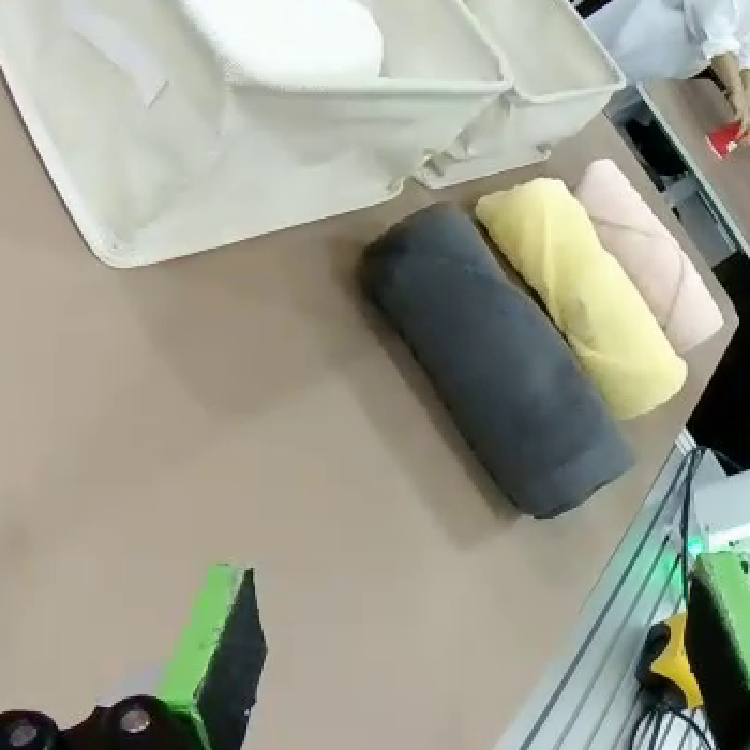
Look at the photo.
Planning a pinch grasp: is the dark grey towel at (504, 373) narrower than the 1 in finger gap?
no
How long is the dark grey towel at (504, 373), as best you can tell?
about 8.1 in
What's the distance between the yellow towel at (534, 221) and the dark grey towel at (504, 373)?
about 7.9 in
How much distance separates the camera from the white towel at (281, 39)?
about 17.3 in
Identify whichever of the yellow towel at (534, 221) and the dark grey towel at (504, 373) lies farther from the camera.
the yellow towel
